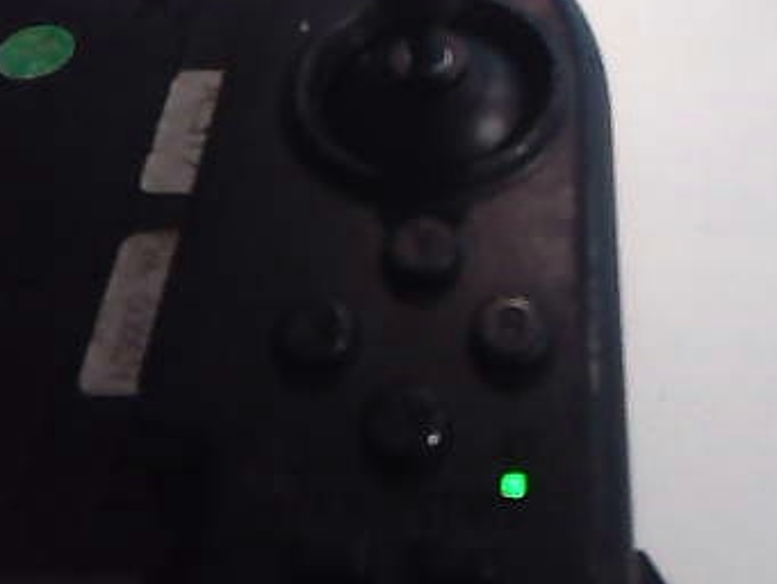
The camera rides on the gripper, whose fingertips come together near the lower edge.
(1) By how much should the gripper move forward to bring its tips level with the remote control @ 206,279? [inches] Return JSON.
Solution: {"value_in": 0.5}
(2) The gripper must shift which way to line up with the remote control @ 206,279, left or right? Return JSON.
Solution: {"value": "left"}
